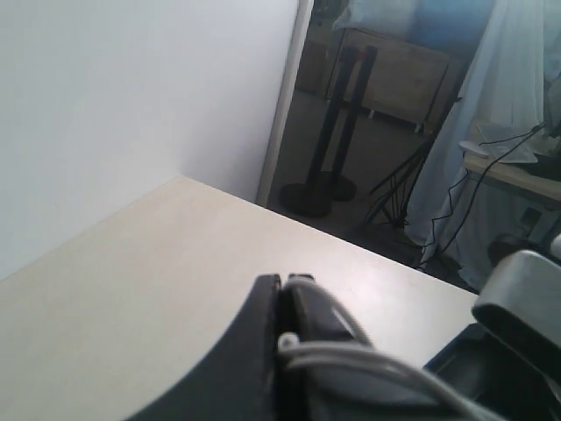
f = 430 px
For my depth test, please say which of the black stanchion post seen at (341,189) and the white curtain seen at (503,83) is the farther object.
The black stanchion post.
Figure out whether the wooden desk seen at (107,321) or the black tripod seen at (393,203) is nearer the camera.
The wooden desk.
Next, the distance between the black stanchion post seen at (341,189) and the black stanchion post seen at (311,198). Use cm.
31.3 centimeters.
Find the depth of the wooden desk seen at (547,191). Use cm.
143.7 centimeters.
